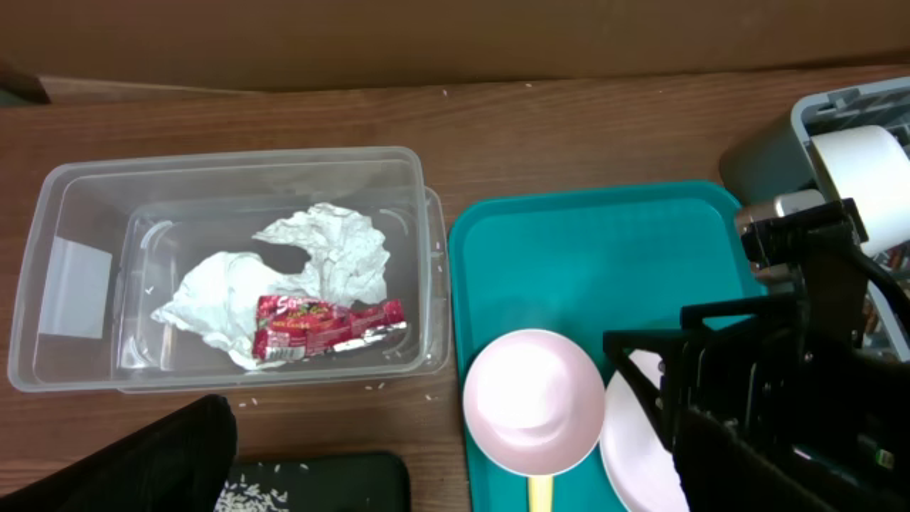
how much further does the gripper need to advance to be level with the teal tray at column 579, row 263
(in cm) The teal tray at column 579, row 263 is 35 cm ahead.
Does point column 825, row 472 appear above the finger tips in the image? No.
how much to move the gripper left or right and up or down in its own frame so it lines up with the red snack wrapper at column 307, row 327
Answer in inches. The gripper should go 5 in left and 7 in down.
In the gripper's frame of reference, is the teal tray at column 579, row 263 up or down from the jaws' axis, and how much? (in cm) The TCP, moving up or down in the gripper frame to center on the teal tray at column 579, row 263, needs to go 14 cm down.
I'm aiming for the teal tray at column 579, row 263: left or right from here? The teal tray at column 579, row 263? right.
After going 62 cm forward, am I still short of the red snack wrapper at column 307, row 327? No
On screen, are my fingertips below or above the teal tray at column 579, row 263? The fingertips appear below the teal tray at column 579, row 263 in the 2D image.
